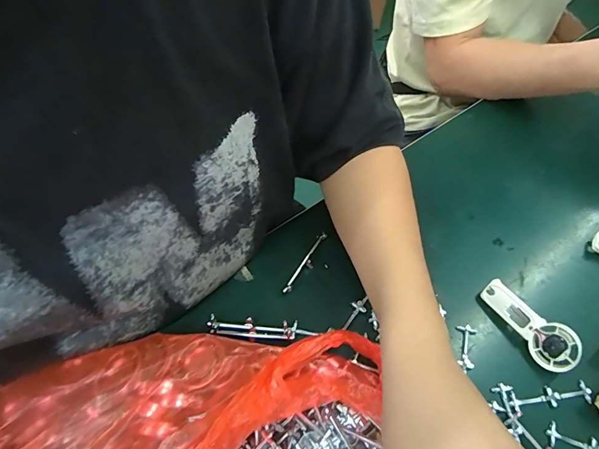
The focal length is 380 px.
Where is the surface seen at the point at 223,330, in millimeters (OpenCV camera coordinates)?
(-65, 93, 346)

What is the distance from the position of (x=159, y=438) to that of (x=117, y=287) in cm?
10.7

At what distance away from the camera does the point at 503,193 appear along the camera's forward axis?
426 mm

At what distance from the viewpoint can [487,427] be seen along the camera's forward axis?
0.653 feet

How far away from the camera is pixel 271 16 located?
0.222m

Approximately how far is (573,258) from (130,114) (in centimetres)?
42.7

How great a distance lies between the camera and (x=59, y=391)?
30.6 centimetres

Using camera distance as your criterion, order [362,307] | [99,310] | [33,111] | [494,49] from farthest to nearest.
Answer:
[494,49] → [362,307] → [99,310] → [33,111]

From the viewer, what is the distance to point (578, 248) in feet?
1.256

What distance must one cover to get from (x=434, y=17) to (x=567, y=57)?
178 millimetres

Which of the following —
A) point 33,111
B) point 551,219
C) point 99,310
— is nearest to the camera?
point 33,111

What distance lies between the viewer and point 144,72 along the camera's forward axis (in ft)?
0.664

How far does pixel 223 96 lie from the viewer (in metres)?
0.241

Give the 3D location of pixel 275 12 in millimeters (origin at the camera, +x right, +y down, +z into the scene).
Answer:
(-13, -121, 222)

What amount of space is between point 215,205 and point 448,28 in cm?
41.7

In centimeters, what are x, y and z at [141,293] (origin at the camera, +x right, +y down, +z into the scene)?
(-11.6, 5.2, 30.2)

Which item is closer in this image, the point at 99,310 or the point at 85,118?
the point at 85,118

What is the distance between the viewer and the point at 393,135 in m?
0.344

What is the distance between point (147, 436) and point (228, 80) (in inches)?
9.38

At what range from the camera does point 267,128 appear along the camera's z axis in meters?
0.289

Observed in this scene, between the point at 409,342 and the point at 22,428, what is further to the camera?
the point at 22,428

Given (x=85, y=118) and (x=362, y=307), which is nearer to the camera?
(x=85, y=118)

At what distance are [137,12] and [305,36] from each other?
101 millimetres
